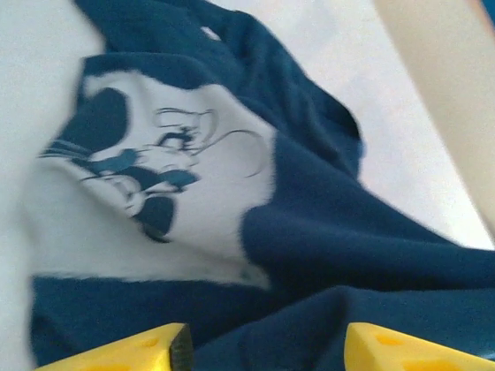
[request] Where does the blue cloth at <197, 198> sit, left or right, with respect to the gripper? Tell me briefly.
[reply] Going by the photo, left.
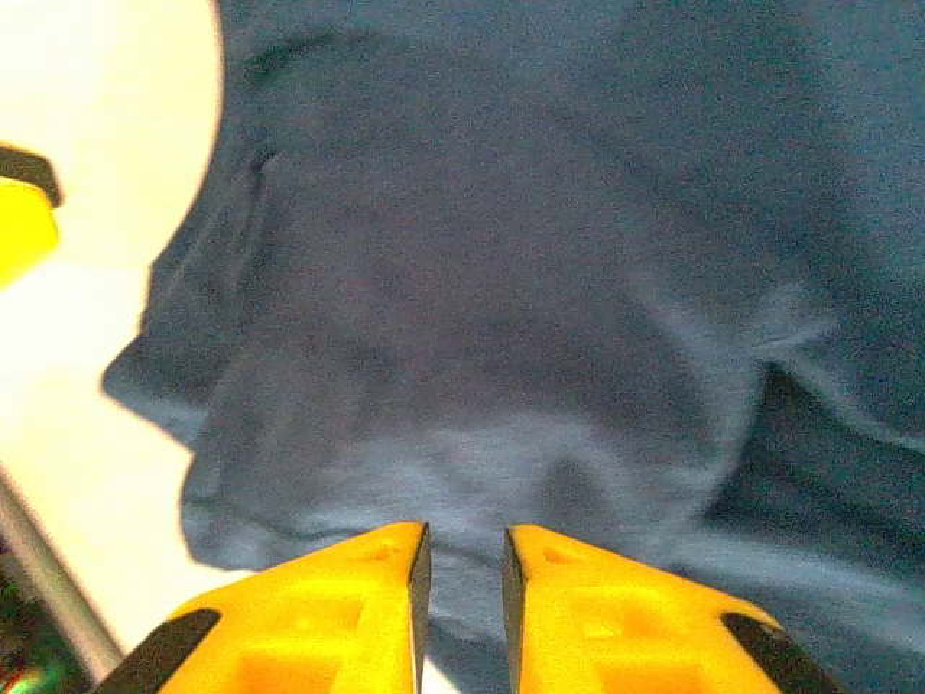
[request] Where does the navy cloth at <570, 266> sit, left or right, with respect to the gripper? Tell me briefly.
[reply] Going by the photo, right.
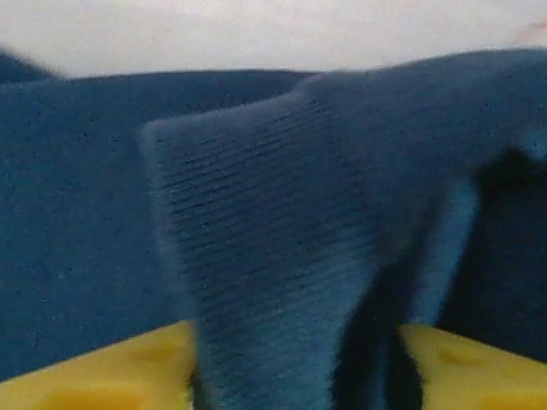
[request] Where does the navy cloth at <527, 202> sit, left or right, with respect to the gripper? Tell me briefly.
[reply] Going by the photo, right.
